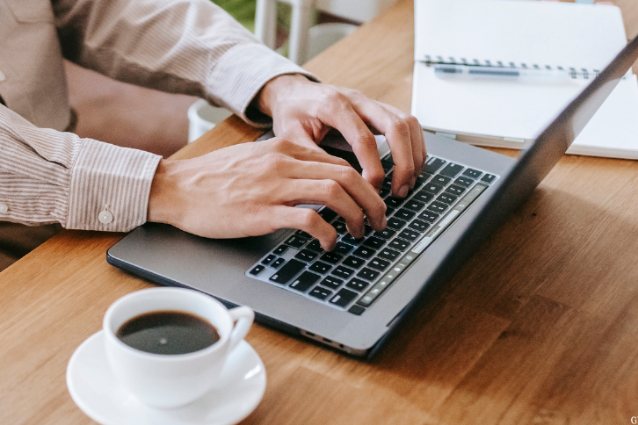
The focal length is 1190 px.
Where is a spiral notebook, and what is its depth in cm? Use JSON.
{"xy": [525, 52], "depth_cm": 111.9}
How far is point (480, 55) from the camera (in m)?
1.11
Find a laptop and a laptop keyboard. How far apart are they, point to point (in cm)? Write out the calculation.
Laptop: pixel (377, 259), depth ≈ 85.7 cm
Laptop keyboard: pixel (377, 248), depth ≈ 86.8 cm
Difference in the image plane ≈ 0.7 cm
Depth difference = 86.8 - 85.7 = 1.1 cm
Total distance = sqrt(difference in the image plane^2 + depth difference^2) = sqrt(0.7^2 + 1.1^2) = 1.3 cm
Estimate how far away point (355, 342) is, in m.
0.79
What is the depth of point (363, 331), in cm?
79.5
